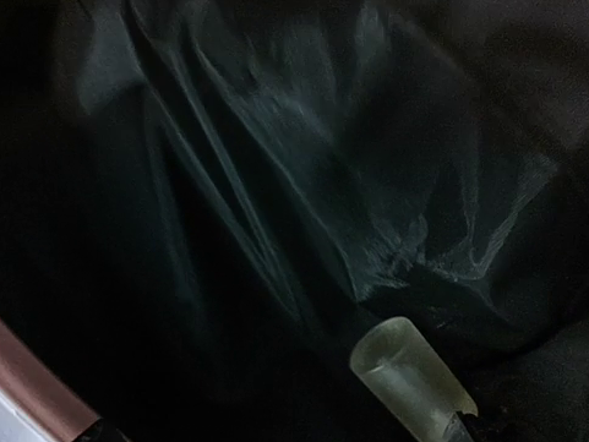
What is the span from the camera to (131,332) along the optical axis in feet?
0.561

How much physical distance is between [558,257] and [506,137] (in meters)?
0.057

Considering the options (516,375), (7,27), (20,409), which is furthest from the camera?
(516,375)

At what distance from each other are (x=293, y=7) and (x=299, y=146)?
5.8 cm

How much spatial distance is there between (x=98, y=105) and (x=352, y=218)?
131 mm

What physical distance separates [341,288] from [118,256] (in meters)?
0.105

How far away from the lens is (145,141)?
0.184m

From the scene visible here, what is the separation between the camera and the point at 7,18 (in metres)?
0.146

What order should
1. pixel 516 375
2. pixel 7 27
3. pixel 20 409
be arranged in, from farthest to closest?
pixel 516 375 > pixel 7 27 > pixel 20 409

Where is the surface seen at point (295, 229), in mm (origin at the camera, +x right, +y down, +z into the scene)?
(1, 4, 188)

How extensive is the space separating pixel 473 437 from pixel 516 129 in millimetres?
119

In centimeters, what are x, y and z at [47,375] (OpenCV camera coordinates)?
(-9.5, 5.9, 13.5)

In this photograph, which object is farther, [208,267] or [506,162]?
[208,267]

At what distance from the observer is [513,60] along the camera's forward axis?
0.141m

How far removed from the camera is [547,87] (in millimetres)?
140

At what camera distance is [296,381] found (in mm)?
202

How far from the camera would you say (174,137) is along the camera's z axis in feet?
0.590

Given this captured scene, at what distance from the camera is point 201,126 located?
17.5 cm

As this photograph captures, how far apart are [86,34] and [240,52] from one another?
0.263 ft

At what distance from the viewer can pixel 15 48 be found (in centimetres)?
15.8

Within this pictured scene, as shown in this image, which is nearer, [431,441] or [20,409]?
[20,409]

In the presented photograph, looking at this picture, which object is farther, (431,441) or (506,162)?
(431,441)

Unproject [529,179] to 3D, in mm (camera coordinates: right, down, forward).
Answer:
(96, -17, 153)
